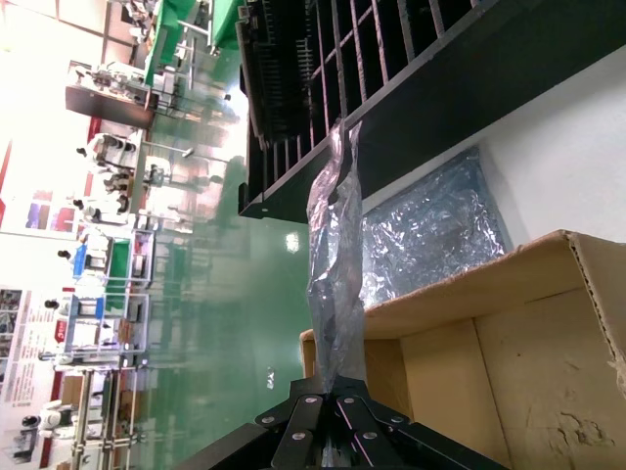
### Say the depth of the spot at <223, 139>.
4223 millimetres.

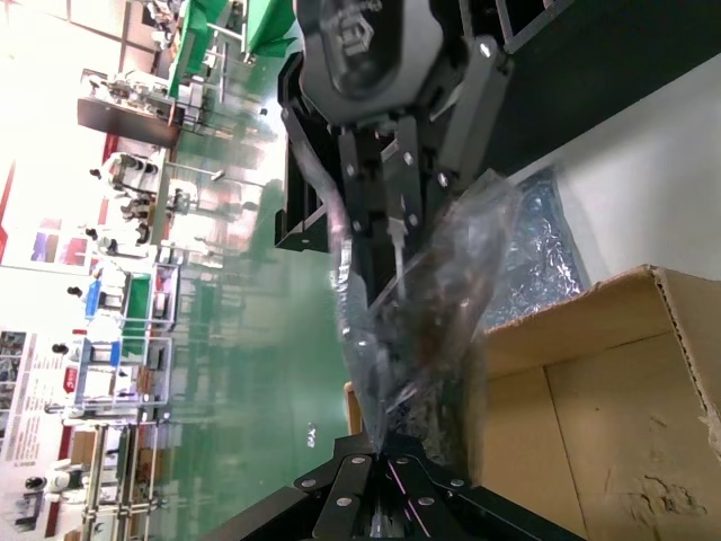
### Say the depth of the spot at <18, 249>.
6296 millimetres.

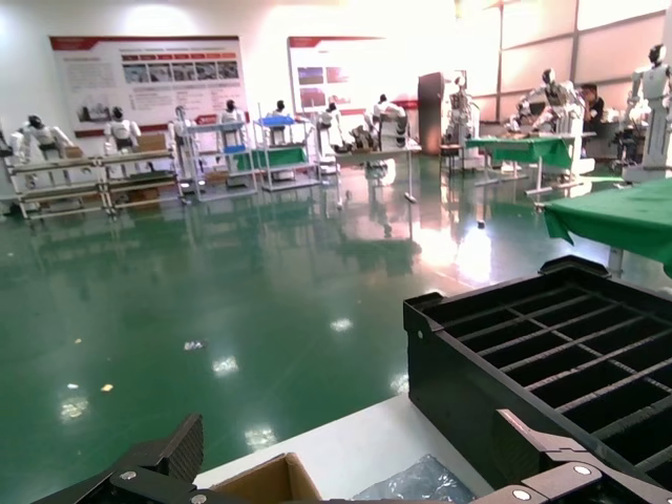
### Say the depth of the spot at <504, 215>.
4460 millimetres.

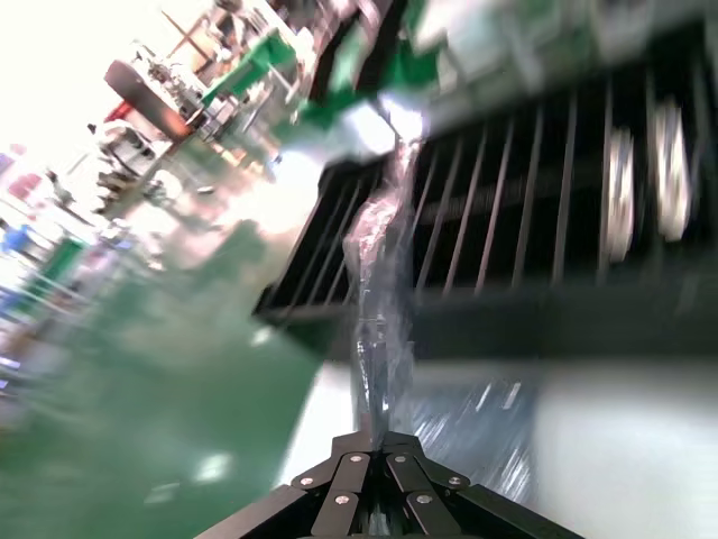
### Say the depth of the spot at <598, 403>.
432 millimetres.

